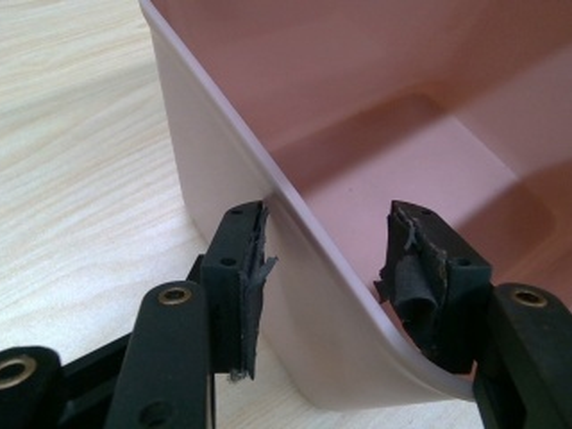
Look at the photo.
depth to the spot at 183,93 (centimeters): 11.5
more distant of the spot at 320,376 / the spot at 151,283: spot at 151,283
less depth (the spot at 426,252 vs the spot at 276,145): spot at 426,252
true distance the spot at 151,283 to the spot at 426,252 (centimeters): 15.5
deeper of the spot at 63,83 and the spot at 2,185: spot at 63,83
